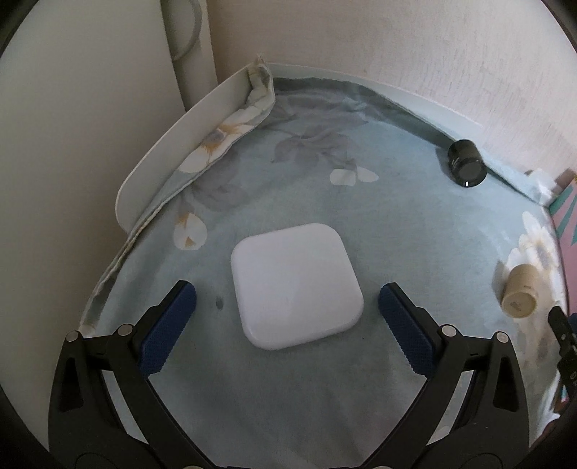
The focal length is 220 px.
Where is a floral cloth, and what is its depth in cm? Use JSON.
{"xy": [324, 202], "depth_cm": 14.6}
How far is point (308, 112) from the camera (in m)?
0.205
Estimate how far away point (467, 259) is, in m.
0.119
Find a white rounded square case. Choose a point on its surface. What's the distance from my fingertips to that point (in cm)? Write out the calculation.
Where the fingertips would meet: pixel (285, 285), depth ≈ 13.1 cm
White rounded square case: pixel (295, 285), depth ≈ 11.1 cm
Forward = object depth - fingertip depth = 11.1 - 13.1 = -2.0 cm
Right of the fingertips ≈ 0.5 cm
Down from the fingertips ≈ -0.5 cm
Total distance = sqrt(forward^2 + right^2 + down^2) = sqrt((-2.0)^2 + 0.5^2 + (-0.5)^2) = 2.1 cm
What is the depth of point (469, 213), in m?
0.141
